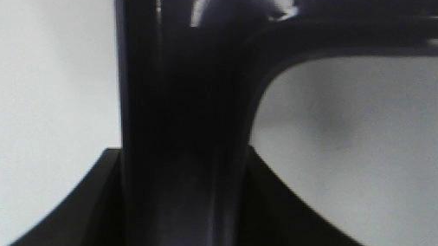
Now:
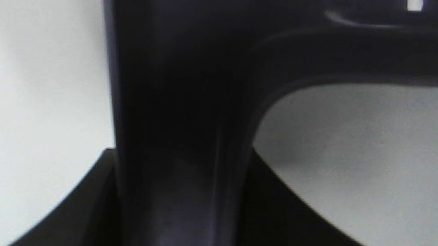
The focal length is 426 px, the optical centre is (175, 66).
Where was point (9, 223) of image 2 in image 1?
hidden
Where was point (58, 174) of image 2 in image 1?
hidden
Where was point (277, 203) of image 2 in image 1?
on the gripper
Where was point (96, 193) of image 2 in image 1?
on the gripper
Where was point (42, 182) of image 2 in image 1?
hidden
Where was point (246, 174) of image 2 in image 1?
on the gripper
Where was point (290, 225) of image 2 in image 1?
on the gripper
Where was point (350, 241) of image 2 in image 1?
on the gripper
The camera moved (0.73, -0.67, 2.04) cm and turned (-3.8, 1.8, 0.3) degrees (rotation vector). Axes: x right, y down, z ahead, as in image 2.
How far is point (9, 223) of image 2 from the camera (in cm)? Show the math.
In image 1: hidden, so can't triangulate
Depth by eye: about 20.9 cm
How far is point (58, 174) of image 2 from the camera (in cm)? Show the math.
In image 1: hidden, so can't triangulate
Depth by eye: about 18.4 cm
